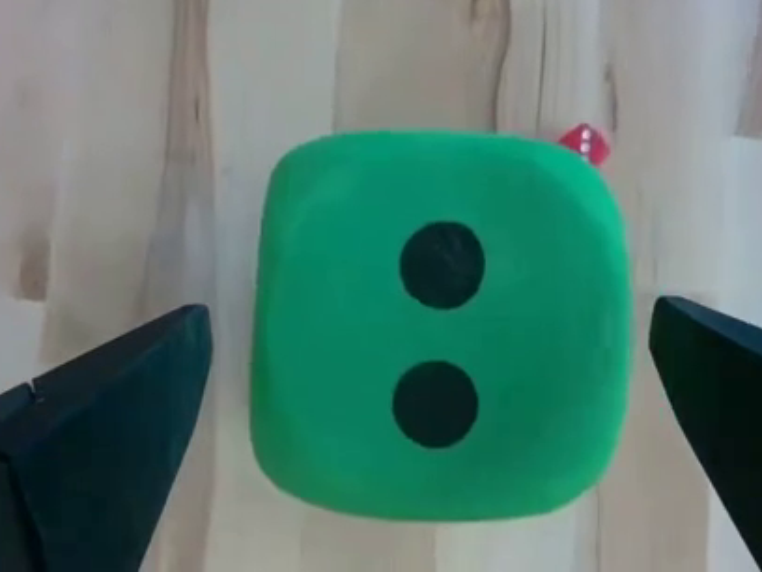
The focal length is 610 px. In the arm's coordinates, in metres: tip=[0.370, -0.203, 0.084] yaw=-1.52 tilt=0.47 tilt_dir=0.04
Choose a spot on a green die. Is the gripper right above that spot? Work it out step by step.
Green die: at (441, 316)
Spot straight below the gripper: (439, 332)
Offset right in the picture ~ 0.000 m
Offset up in the picture ~ 0.003 m
Picture right, in the arm's axes = (cos(yaw), sin(yaw)) = (cos(-1.52), sin(-1.52)) = (0.051, -0.999)
Picture up, in the arm's axes = (-sin(yaw), cos(yaw)) = (0.999, 0.051)
Move = offset right * picture right + offset up * picture up = 0.000 * (0.051, -0.999) + 0.003 * (0.999, 0.051) = (0.003, 0.000) m
Goal = tip + move = (0.370, -0.203) + (0.003, 0.000) = (0.373, -0.203) m
Distance to move = sqrt(0.003**2 + 0.000**2) = 0.003 m
Lined up (within 0.02 m)? 0.003 < 0.02, so yes
